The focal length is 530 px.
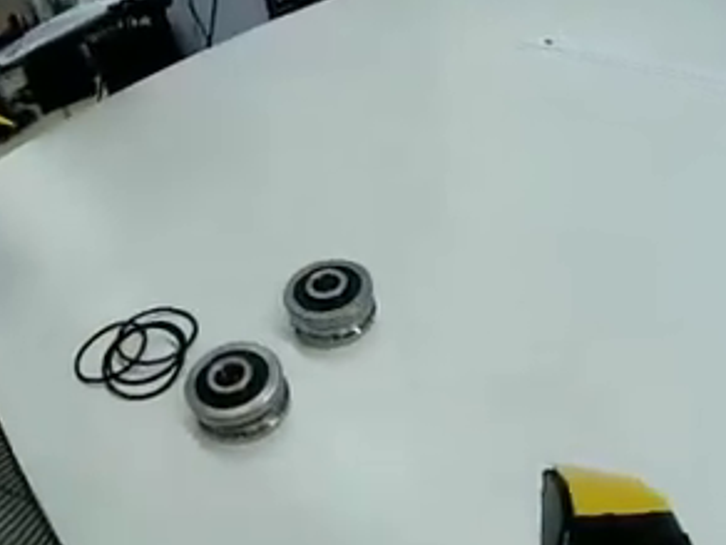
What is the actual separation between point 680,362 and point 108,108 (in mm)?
651

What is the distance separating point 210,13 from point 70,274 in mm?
2173

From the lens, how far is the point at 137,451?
7.95 inches

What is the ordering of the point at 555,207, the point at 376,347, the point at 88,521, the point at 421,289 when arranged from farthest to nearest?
the point at 555,207 > the point at 421,289 > the point at 376,347 > the point at 88,521

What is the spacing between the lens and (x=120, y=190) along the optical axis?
396mm

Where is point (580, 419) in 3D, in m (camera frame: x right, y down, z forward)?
(0.087, 0.057, 0.189)

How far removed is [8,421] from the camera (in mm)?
217

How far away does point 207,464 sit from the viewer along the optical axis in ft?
0.641

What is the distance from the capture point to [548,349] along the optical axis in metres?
0.219

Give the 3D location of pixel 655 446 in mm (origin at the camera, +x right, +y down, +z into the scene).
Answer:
(115, 66, 172)

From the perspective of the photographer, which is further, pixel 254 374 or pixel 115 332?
pixel 115 332

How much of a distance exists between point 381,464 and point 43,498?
0.471 ft

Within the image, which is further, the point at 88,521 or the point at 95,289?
the point at 95,289

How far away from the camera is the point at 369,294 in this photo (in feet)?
0.770

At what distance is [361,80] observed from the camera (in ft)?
1.635

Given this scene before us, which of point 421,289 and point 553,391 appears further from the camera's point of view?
point 421,289

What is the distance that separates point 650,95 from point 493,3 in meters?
0.376

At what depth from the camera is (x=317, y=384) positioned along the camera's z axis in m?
0.223

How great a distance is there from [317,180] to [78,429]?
222mm

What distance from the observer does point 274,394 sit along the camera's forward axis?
20.2cm

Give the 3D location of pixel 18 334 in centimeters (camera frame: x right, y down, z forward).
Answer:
(-20.6, 4.2, 27.0)

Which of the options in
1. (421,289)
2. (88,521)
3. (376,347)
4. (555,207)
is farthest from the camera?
(555,207)

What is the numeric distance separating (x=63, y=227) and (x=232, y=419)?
0.266m
